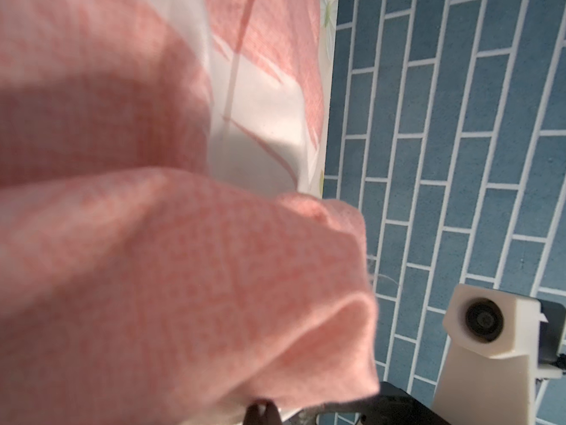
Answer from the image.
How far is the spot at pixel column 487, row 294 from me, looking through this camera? around 15.0cm
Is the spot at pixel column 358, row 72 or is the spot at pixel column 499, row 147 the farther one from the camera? the spot at pixel column 358, row 72
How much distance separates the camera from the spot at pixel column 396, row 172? around 48.1cm
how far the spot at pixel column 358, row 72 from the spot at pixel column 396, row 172 around 16.1cm
